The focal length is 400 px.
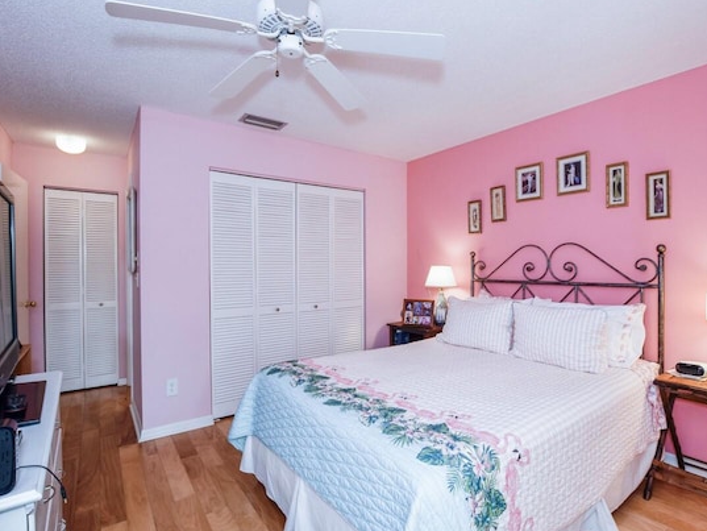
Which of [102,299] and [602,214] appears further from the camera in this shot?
[102,299]

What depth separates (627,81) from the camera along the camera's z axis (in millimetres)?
2424

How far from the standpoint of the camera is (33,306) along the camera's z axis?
3737 millimetres

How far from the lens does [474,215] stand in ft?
11.9

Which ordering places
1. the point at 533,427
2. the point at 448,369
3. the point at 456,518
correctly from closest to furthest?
the point at 456,518 < the point at 533,427 < the point at 448,369

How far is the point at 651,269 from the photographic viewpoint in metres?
2.48

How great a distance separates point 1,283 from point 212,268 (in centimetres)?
147

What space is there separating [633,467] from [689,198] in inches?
62.4

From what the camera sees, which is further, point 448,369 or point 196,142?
point 196,142

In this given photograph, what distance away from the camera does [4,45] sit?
2.16 metres

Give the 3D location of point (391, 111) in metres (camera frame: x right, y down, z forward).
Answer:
(0.29, -1.13, 2.98)

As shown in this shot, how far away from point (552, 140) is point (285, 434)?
2745 millimetres

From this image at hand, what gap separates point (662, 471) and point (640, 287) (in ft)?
3.53

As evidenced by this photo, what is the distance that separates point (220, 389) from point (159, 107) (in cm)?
221

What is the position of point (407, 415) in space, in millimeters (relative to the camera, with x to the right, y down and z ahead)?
(226, 619, 1654)

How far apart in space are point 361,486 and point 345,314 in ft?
8.65

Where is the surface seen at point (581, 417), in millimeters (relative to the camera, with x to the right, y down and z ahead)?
(987, 655, 1687)

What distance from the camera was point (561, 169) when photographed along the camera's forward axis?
2.93 meters

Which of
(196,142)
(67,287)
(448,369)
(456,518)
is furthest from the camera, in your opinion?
(67,287)

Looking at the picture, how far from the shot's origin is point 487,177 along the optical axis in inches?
138

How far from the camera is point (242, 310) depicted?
3499mm

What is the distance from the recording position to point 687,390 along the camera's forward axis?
1991 millimetres

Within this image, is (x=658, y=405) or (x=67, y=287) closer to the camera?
(x=658, y=405)
